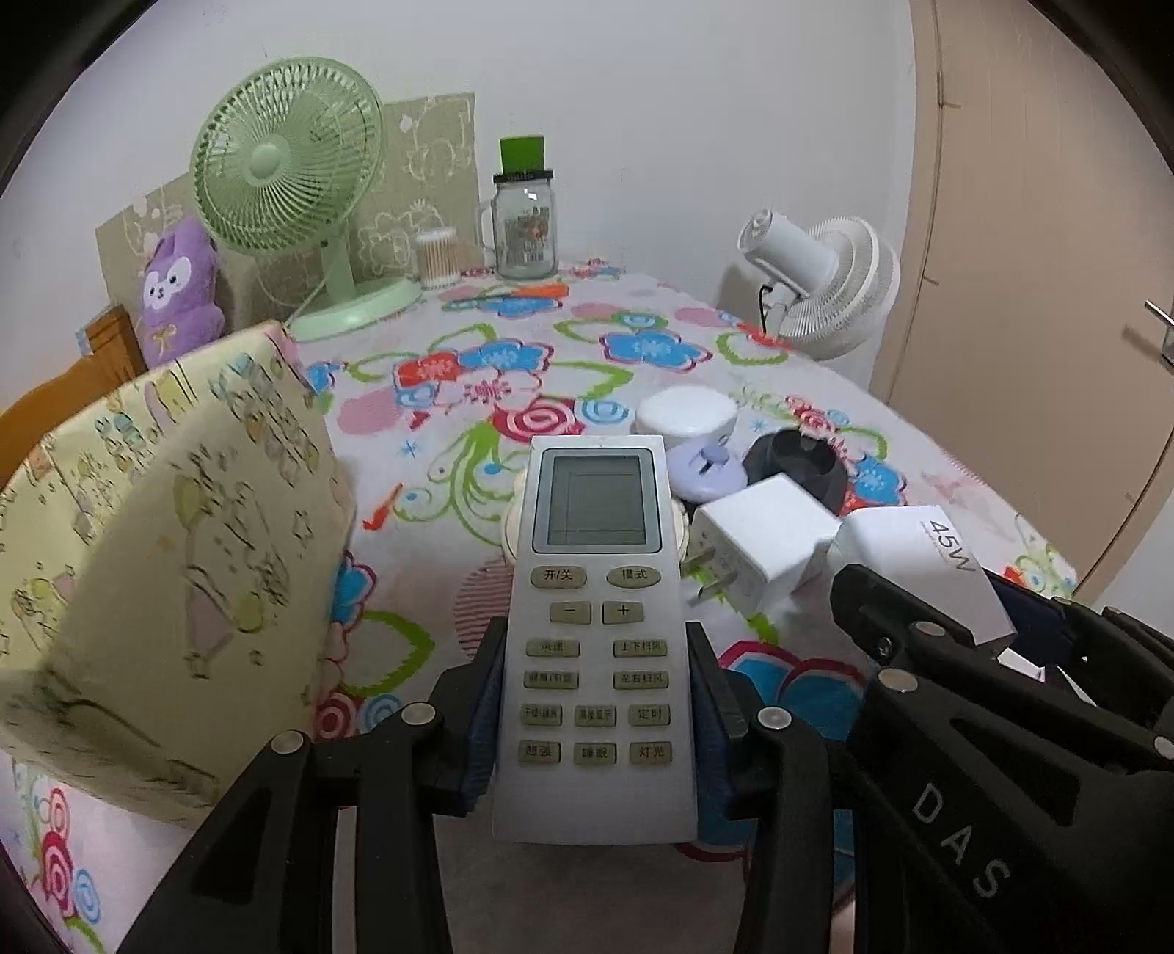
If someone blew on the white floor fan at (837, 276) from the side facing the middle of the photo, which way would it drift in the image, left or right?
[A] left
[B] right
[B] right

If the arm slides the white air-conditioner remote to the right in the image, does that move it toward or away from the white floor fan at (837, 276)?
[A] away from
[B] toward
[B] toward

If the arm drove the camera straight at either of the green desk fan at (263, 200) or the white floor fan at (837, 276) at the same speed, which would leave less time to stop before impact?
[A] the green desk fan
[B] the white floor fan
[A] the green desk fan

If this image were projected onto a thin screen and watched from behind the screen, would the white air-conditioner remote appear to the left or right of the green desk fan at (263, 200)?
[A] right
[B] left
[B] left

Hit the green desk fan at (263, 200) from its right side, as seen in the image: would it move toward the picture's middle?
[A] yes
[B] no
[B] no

